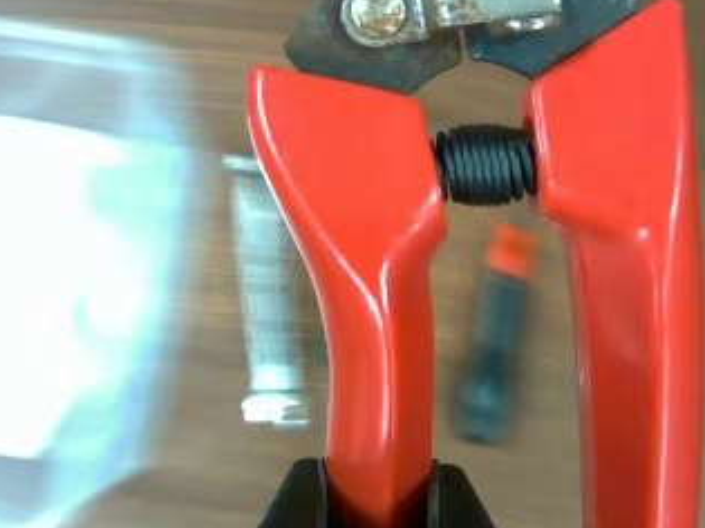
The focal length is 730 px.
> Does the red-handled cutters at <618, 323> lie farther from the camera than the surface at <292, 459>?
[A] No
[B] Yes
A
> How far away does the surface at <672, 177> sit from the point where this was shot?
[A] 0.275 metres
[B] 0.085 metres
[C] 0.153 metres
B
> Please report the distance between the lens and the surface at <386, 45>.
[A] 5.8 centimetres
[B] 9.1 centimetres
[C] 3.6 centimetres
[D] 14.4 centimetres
B
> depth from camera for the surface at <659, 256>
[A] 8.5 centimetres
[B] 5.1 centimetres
A
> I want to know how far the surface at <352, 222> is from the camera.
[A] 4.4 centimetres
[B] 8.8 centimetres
B
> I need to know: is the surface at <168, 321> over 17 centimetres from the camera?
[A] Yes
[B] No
A
